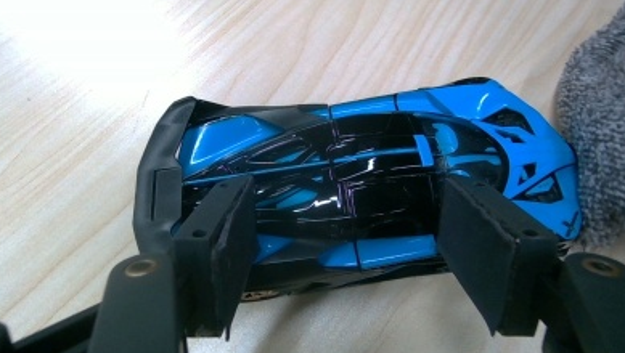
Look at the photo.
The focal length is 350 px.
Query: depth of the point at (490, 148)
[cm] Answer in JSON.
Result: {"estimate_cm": 12.3}
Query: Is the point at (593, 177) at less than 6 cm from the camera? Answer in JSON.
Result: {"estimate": false}
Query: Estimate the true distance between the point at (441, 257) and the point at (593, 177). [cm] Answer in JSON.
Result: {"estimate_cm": 7.1}
